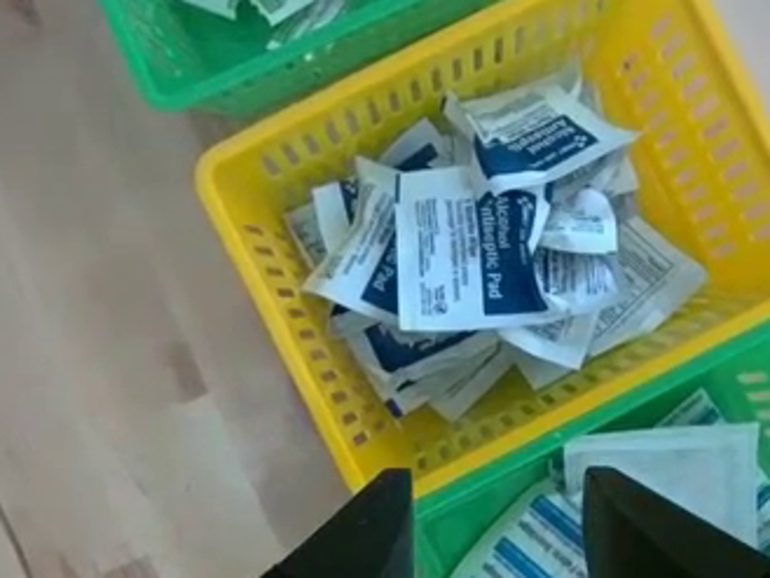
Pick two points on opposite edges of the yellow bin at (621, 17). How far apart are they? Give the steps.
Actual span ≈ 15.1 cm
Edges: (278, 340), (757, 101)
Span in pixels = √((757 − 278)² + (340 − 101)²) = 535 px
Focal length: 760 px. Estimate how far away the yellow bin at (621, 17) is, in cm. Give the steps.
Distance from the camera = focal length × actual span / span in pixels = 760 × 15.1 / 535 = 21.5 cm
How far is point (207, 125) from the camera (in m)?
0.27
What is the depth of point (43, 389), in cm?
26.9
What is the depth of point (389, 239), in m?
0.23
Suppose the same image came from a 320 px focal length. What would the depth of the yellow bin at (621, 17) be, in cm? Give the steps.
Distance from the camera = focal length × actual span / span in pixels = 320 × 15.1 / 535 = 9.0 cm
